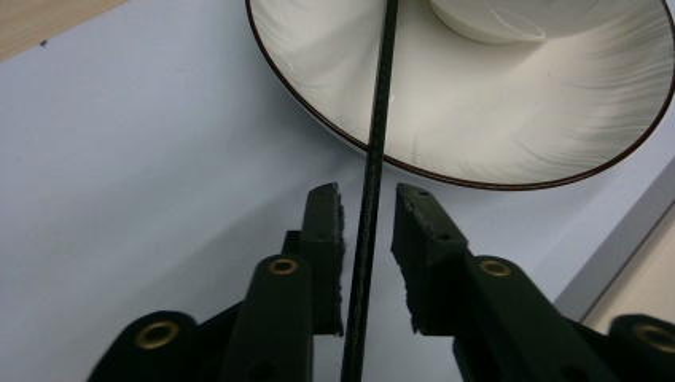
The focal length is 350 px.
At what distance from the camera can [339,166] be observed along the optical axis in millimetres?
147

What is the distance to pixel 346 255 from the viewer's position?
0.444 ft

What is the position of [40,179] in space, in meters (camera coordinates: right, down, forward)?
(-0.118, -0.005, 0.136)

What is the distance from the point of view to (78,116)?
0.479 ft

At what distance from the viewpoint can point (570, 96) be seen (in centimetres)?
15.7

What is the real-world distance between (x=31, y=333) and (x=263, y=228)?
8.6 cm

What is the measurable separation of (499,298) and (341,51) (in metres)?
0.132

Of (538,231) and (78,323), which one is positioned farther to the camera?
(538,231)

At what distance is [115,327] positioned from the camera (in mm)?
121

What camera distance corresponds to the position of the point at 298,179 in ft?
0.473

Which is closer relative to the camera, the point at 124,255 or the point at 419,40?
the point at 124,255

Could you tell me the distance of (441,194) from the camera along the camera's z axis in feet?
0.481

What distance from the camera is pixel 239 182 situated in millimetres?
142

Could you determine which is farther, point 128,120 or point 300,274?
point 128,120

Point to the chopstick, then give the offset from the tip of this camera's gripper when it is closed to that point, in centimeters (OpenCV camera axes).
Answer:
(378, 126), offset (0.2, -2.7, -1.1)

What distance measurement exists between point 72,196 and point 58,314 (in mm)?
44

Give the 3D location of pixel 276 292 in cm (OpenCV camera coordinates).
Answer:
(-1.1, 1.8, 6.2)
